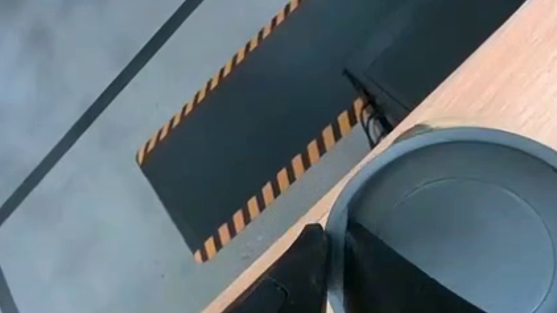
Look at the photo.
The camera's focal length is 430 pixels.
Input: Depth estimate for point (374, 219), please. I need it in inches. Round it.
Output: 5 inches
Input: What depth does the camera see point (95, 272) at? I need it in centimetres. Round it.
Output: 152 centimetres
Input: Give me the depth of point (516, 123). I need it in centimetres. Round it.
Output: 19 centimetres
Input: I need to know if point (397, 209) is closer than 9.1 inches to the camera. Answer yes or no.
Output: yes
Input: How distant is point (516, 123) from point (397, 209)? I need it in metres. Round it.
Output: 0.11 metres
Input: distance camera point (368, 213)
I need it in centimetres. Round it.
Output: 12 centimetres
